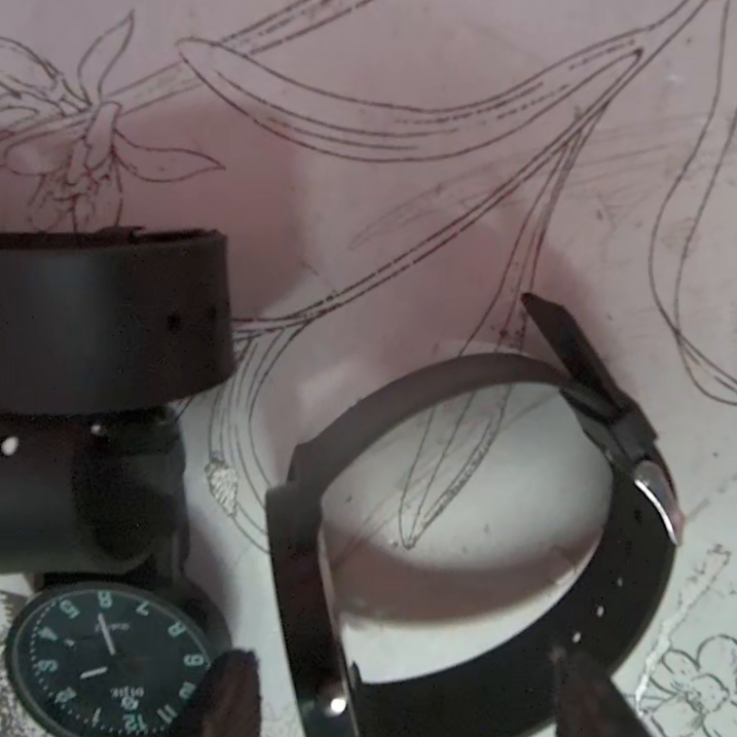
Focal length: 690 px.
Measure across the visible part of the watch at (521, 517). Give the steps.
Physical size ~ 6.9 cm
Edge pixels: (289, 666), (654, 433)
Size in pixels = sqrt((654 - 289)**2 + (666 - 433)**2) = 433 px
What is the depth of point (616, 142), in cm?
12.2
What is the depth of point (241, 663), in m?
0.09
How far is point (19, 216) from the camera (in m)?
0.12
